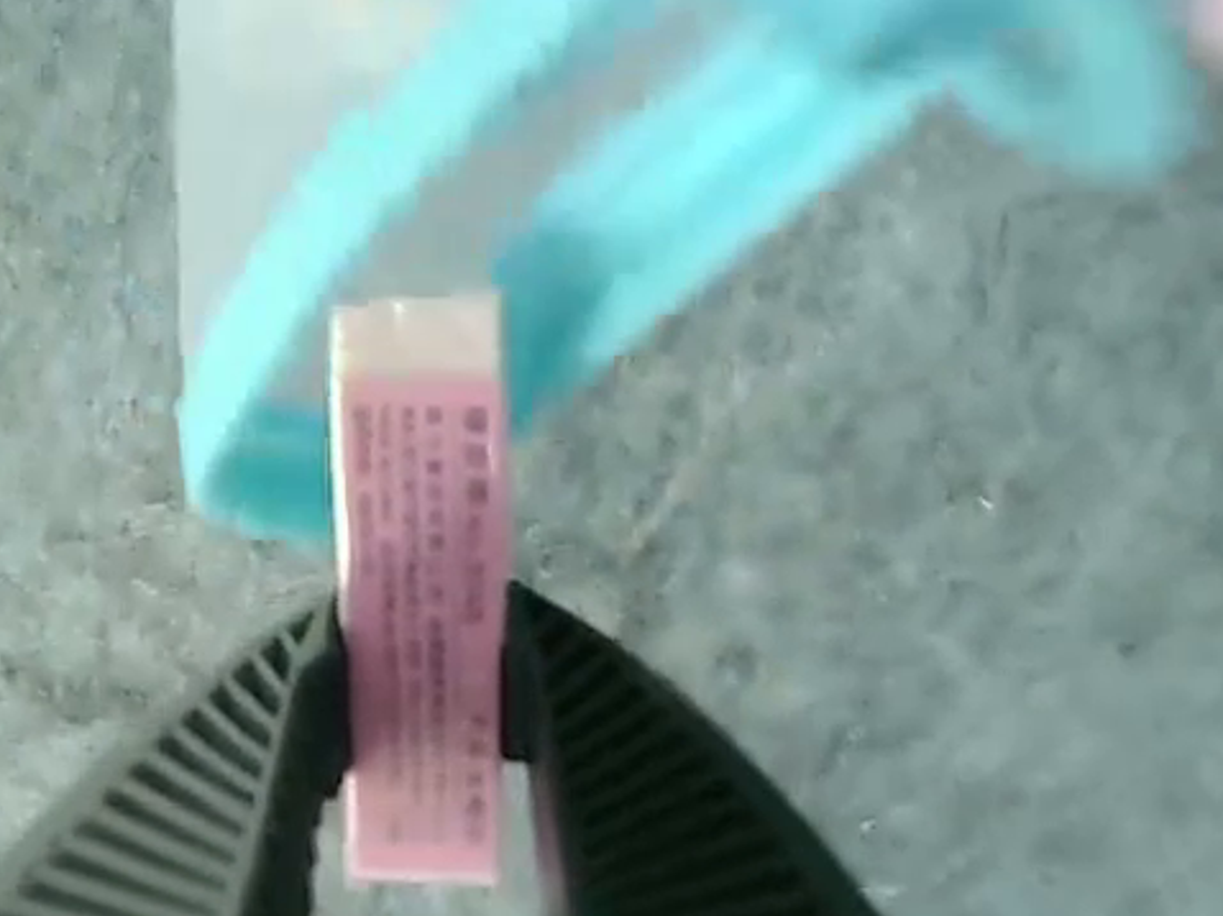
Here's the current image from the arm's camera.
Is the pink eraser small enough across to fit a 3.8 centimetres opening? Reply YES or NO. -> YES.
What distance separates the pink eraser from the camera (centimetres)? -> 11.6 centimetres.
